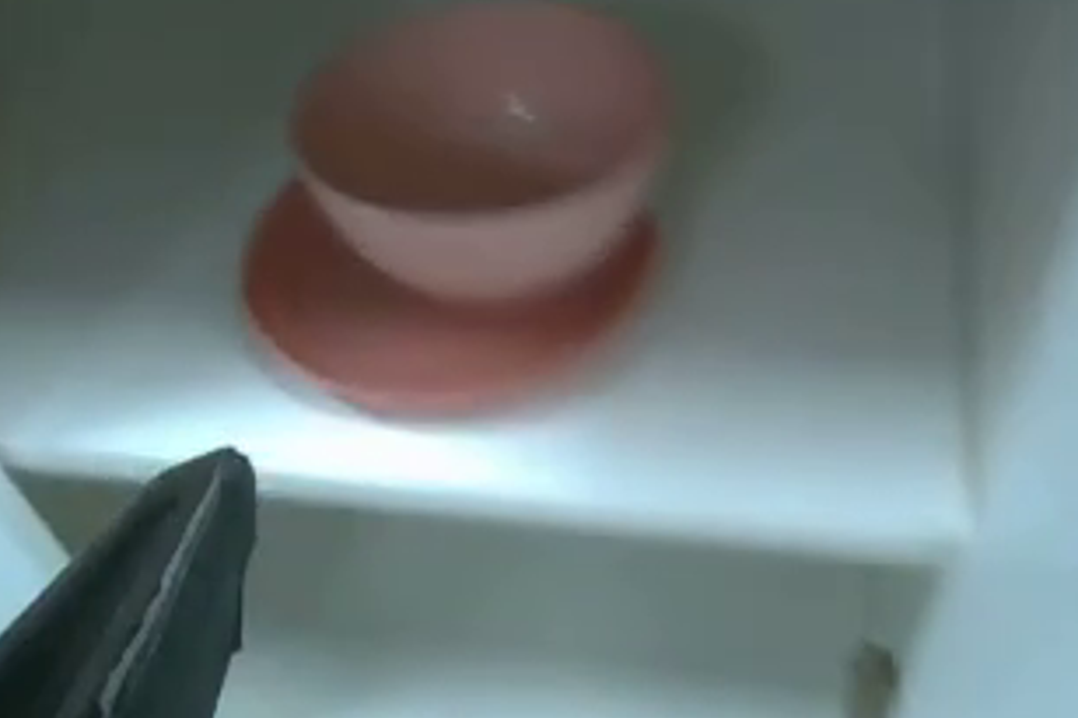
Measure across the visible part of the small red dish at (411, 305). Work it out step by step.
True span ≈ 16.1 cm
Opposite edges: (244, 289), (617, 326)
Apparent span = √((617 − 244)² + (326 − 289)²) = 375 px
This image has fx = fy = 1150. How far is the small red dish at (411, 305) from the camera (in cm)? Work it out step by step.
Distance from the camera = focal length × true span / apparent span = 1150 × 16.1 / 375 = 49.4 cm
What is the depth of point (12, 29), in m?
0.63
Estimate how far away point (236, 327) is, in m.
0.50
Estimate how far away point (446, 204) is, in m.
0.52
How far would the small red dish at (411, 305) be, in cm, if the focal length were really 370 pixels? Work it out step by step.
Distance from the camera = focal length × true span / apparent span = 370 × 16.1 / 375 = 15.9 cm
